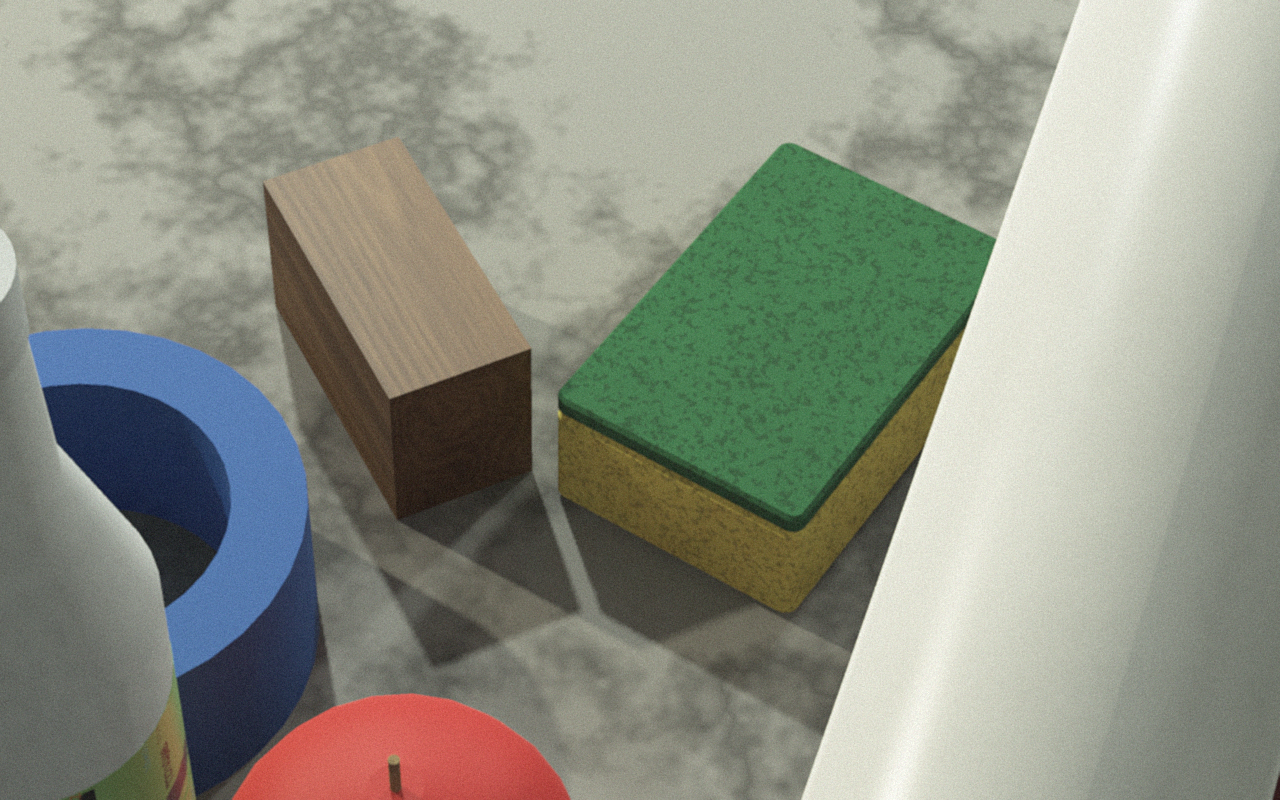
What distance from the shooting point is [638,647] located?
747 millimetres

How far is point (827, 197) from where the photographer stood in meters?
0.792

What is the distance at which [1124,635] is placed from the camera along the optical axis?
1.373 ft

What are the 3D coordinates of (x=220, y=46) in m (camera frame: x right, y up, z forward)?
(-0.119, 0.101, 0.880)

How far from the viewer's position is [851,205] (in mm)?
790

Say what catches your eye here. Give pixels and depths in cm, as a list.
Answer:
- block (400,327): 74.9 cm

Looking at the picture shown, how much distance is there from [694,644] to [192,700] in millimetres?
127

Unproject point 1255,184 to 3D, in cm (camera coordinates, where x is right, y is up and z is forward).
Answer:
(9.1, 3.2, 45.9)

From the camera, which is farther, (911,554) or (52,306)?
(52,306)

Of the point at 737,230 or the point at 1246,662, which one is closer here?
the point at 1246,662

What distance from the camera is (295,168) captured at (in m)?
0.849

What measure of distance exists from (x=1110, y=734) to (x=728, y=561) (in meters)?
0.342

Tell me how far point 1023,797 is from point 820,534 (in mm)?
337

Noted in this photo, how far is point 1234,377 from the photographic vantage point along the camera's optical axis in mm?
443

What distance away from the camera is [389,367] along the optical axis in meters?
0.741

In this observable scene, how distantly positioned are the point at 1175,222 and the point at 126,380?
345 millimetres

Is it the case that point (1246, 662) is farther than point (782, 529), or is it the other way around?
point (782, 529)

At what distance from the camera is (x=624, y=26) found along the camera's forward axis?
0.889 metres
